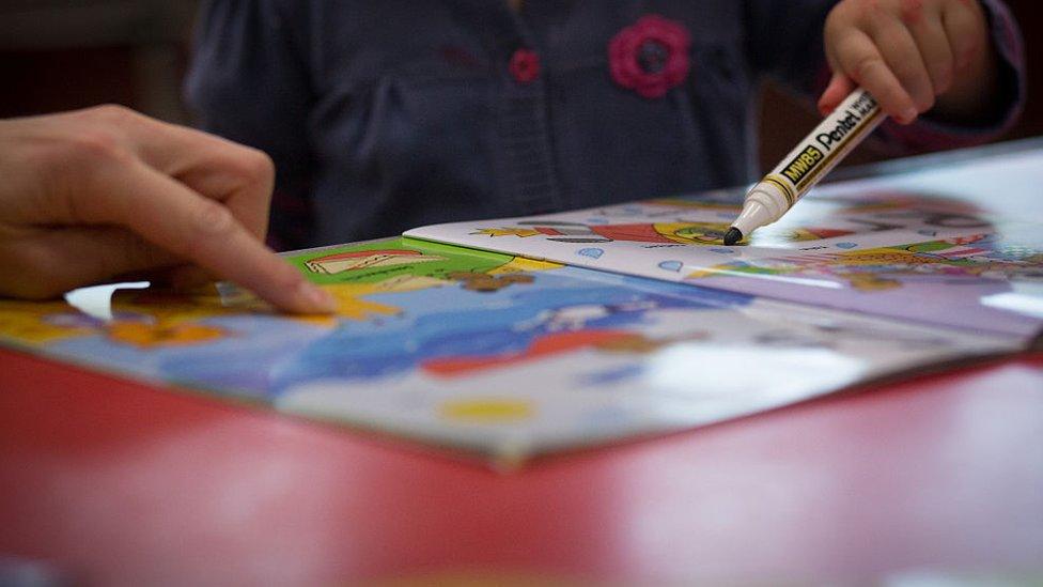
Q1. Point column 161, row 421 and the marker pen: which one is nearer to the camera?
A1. point column 161, row 421

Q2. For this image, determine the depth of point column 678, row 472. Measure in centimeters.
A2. 43.0 cm

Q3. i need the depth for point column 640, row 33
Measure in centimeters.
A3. 90.2 cm

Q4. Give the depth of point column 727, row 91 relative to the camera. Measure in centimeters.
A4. 94.4 cm

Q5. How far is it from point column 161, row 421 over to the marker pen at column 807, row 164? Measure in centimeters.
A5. 30.3 cm

